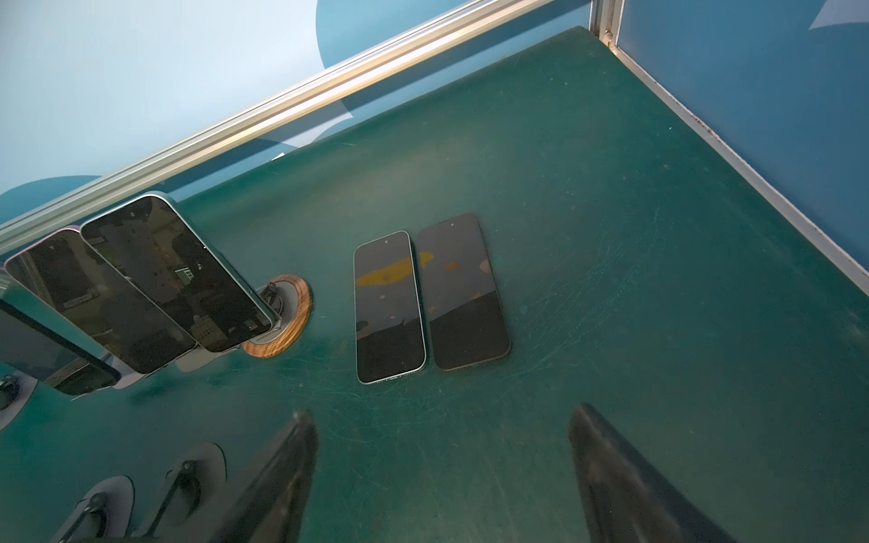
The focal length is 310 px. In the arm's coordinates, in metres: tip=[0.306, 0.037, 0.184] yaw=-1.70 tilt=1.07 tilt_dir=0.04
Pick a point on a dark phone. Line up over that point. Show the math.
Dark phone: at (143, 236)
Spot straight below the gripper: (500, 445)
Gap right in the picture ~ -0.246 m
Gap up in the picture ~ 0.130 m
Picture right, in the arm's axes = (cos(yaw), sin(yaw)) = (cos(-1.70), sin(-1.70)) = (-0.129, -0.992)
Picture up, in the arm's axes = (-sin(yaw), cos(yaw)) = (0.992, -0.129)
Move = gap right * picture right + gap up * picture up = -0.246 * (-0.129, -0.992) + 0.130 * (0.992, -0.129) = (0.161, 0.227) m
Target = tip + move = (0.306, 0.037) + (0.161, 0.227) = (0.467, 0.264) m
Distance to move = sqrt(0.161**2 + 0.227**2) = 0.278 m
Lined up to begin with (within 0.02 m)? 0.278 >= 0.02, so no
